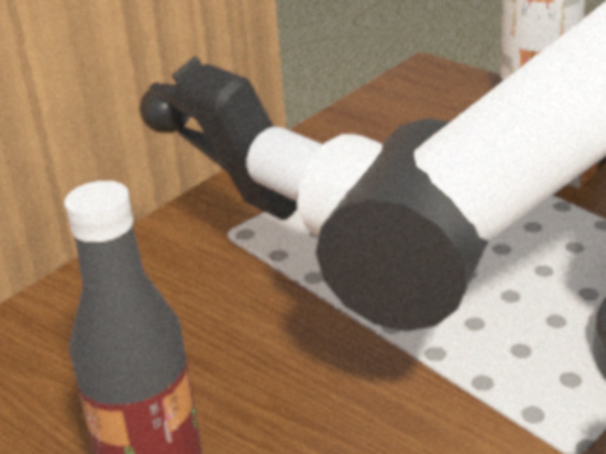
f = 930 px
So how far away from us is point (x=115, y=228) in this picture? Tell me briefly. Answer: Measured from the camera, point (x=115, y=228) is 19.6 inches away.
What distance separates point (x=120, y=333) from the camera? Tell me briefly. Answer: Looking through the camera, point (x=120, y=333) is about 20.6 inches away.
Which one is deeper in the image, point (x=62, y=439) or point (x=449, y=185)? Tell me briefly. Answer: From the camera's viewpoint, the farther of point (x=449, y=185) and point (x=62, y=439) is point (x=62, y=439).
